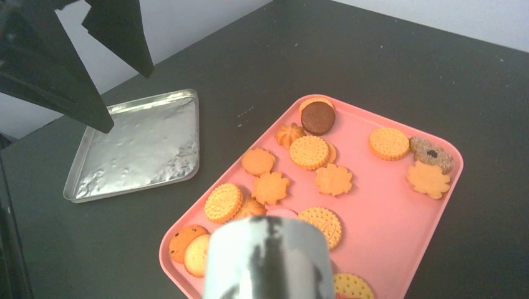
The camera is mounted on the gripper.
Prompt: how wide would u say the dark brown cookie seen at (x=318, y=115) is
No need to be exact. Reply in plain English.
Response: About 4 centimeters, judging by the image.

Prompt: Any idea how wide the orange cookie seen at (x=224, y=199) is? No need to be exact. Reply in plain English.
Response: That'd be about 5 centimeters.

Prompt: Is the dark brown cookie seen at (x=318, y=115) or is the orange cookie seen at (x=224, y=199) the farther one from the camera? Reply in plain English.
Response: The dark brown cookie, by depth.

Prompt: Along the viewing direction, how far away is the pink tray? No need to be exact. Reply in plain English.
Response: Estimated at 28 centimeters.

